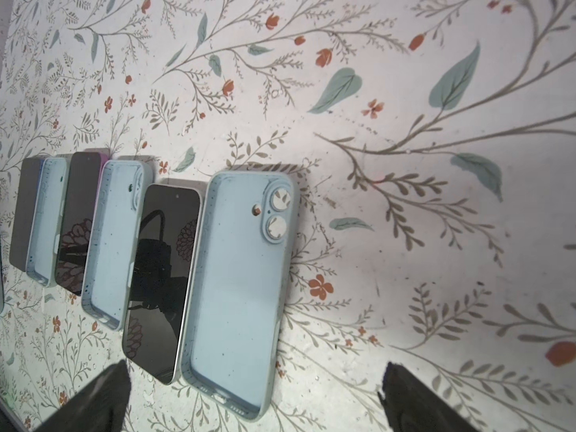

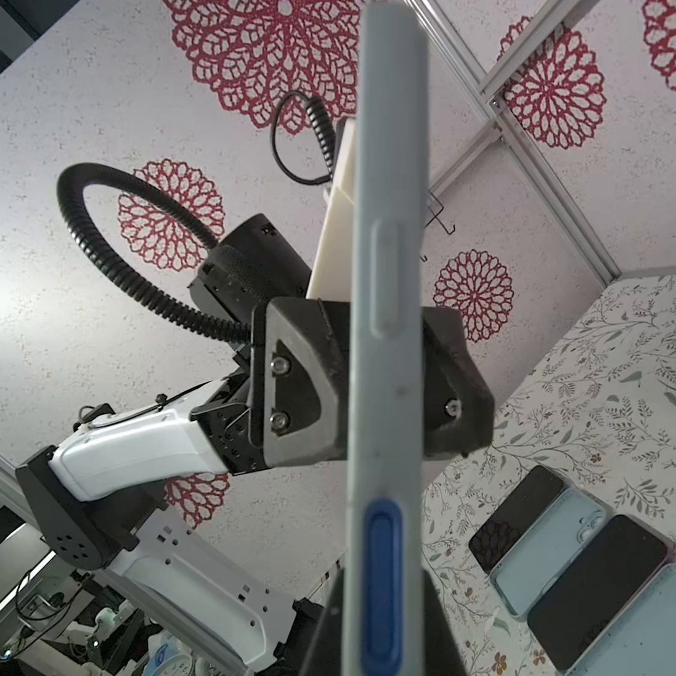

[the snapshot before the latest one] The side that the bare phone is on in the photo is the left.
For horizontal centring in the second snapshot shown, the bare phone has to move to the left.
